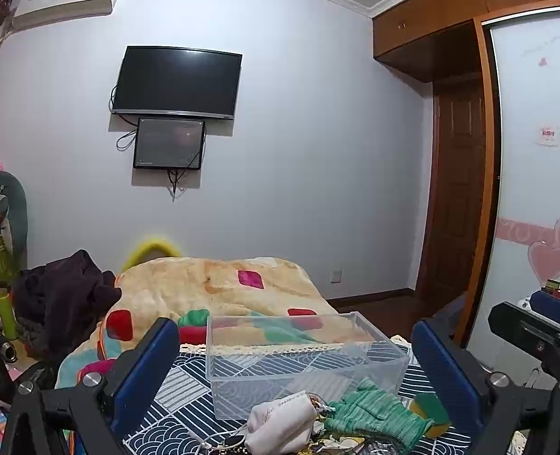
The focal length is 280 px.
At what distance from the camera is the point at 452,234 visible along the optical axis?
1.940 meters

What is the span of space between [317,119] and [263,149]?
0.446 m

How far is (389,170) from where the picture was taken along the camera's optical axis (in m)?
2.090

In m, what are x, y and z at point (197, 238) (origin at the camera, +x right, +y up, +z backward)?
(-0.494, -0.060, -1.628)

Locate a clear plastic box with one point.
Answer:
(305, 368)

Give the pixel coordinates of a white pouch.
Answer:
(280, 427)

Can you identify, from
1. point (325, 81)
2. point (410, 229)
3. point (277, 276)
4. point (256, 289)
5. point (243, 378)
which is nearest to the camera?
point (243, 378)

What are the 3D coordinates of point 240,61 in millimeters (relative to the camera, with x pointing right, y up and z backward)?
(-255, 1011, -1473)

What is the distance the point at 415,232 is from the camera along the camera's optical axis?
7.584 feet

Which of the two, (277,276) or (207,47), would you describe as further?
(207,47)

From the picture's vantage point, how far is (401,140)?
2099mm

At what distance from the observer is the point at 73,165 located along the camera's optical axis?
1269 mm

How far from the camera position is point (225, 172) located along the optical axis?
64.22 inches

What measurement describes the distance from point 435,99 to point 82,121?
8.930 feet

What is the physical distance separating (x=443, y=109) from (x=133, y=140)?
2.390 m

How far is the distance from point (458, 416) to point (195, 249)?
5.496 feet

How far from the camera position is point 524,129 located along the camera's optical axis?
890 millimetres

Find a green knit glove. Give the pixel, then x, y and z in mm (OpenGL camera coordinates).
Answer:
(376, 413), at (97, -191, -228)

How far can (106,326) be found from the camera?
1.983 ft

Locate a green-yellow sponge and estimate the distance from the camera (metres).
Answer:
(430, 413), 0.245 metres

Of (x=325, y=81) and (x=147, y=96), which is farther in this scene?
(x=325, y=81)
